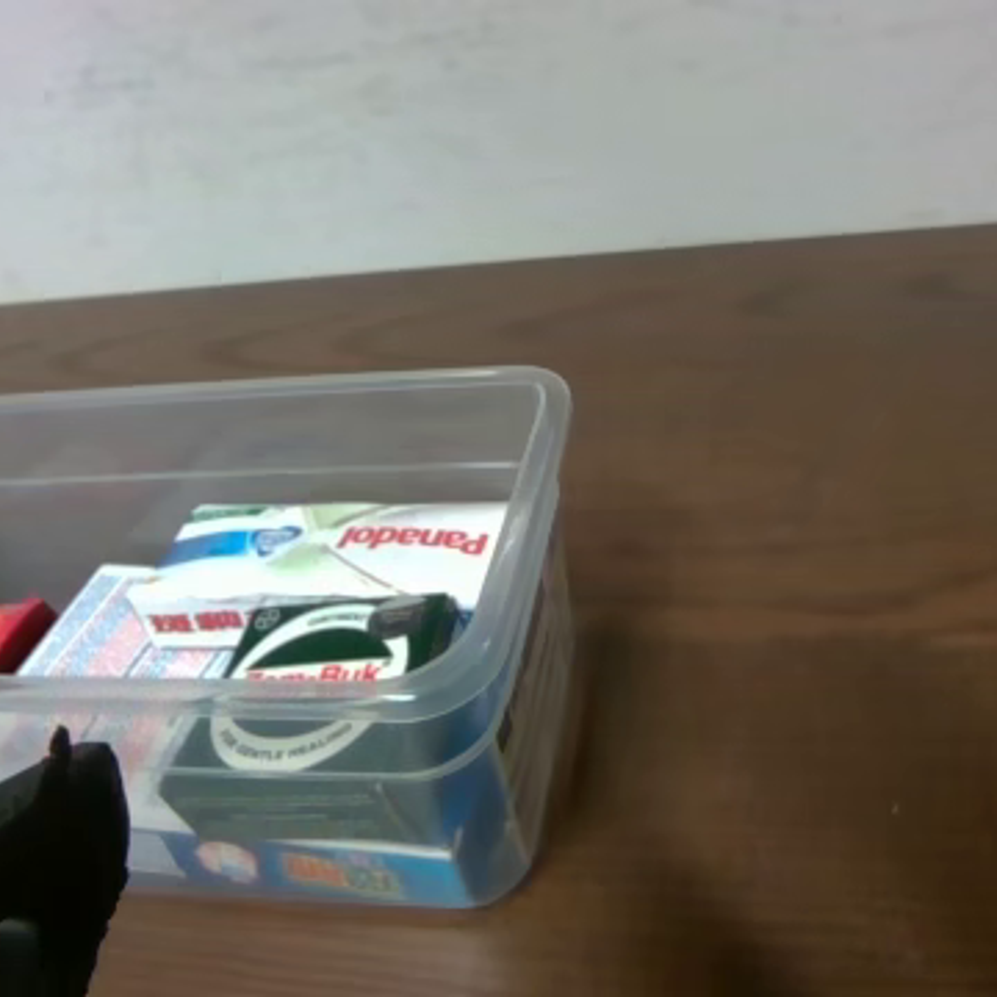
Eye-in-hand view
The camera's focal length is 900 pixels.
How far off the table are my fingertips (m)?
0.144

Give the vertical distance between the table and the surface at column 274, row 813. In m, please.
0.040

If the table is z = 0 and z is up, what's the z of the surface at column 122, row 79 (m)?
0.142

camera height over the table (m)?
0.228

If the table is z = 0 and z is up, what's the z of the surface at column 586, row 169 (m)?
0.052

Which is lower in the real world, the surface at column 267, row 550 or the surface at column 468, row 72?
surface at column 267, row 550

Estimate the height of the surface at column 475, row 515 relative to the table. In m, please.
0.055

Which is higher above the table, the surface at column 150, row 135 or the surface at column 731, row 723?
surface at column 150, row 135

